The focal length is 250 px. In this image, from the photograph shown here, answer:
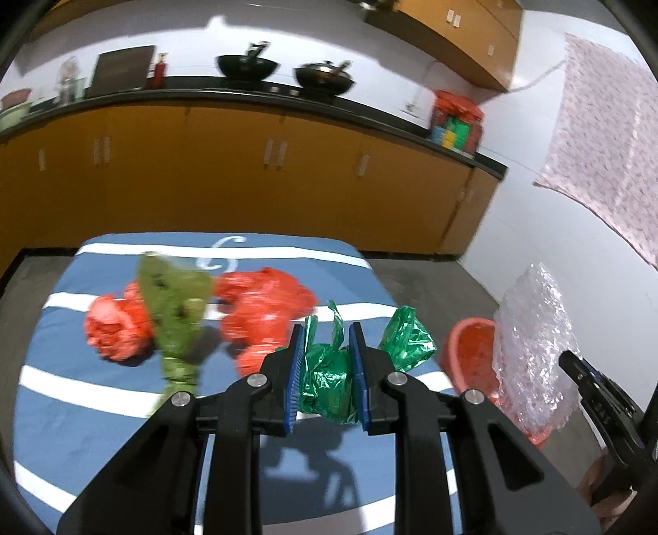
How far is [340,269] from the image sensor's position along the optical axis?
1.413 ft

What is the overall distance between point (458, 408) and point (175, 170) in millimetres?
1095

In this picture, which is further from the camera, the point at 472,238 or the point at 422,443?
the point at 472,238

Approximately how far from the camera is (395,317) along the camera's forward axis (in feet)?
0.414

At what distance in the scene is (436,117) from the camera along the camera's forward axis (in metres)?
1.501

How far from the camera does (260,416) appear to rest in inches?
2.46

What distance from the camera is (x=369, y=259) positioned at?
148.8 centimetres

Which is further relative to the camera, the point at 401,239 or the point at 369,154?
the point at 401,239

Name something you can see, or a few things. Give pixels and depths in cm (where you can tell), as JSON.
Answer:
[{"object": "blue striped mat", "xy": [54, 416]}, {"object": "crumpled green foil bag", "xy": [329, 379], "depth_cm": 9.8}]

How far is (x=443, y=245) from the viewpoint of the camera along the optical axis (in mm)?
1624

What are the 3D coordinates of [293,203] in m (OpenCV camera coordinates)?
(-0.159, -0.285, 1.108)

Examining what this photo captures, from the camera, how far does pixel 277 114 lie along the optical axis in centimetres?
84.3

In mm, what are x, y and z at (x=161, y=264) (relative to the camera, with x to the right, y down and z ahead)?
(-138, -2, 176)

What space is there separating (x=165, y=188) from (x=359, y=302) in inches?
37.02

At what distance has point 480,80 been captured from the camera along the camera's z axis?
1.286 meters

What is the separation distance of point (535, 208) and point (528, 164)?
314 millimetres

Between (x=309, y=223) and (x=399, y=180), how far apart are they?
506 mm

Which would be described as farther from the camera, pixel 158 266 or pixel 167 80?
pixel 167 80
